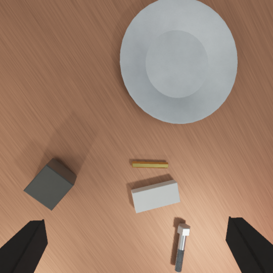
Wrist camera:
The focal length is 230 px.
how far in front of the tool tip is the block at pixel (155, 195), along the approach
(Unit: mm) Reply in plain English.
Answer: The approach-axis offset between the TCP and the block at pixel (155, 195) is 164 mm.
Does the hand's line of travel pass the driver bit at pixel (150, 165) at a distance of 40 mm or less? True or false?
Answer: False
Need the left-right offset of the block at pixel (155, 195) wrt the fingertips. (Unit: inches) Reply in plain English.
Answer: The sideways correction needed to align the end effector with the block at pixel (155, 195) is 1.0 in right.
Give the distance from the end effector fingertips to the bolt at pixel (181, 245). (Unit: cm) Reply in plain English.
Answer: The bolt at pixel (181, 245) is located 23.2 cm from the end effector's fingertips.
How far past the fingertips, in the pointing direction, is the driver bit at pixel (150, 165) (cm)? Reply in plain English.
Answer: The fingertips would draw even with the driver bit at pixel (150, 165) after a forward move of 17.8 cm.
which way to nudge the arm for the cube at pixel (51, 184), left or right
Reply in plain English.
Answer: With respect to the fingers, the cube at pixel (51, 184) is located on the left.
